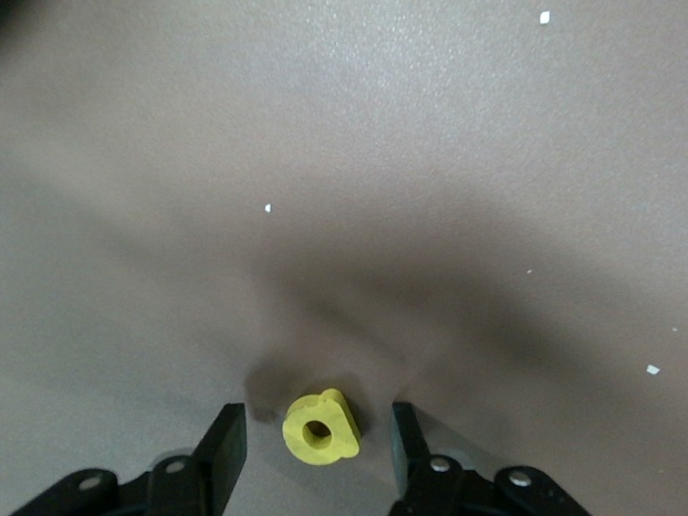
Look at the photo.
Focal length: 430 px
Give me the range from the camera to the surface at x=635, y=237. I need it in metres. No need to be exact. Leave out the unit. 0.13
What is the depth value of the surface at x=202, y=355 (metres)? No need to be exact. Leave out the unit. 0.15
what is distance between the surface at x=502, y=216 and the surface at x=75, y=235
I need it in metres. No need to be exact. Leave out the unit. 0.14
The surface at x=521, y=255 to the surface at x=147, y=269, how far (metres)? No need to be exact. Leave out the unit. 0.13
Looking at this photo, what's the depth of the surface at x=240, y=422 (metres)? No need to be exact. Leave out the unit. 0.15
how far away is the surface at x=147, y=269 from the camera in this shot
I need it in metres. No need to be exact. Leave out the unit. 0.15
